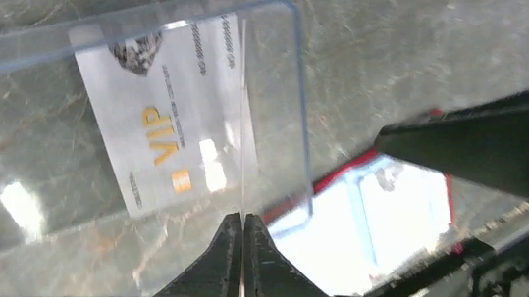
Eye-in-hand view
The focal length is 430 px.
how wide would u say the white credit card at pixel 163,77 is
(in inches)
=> Around 2.9 inches across.
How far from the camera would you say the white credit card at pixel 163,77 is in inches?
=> About 7.6 inches.
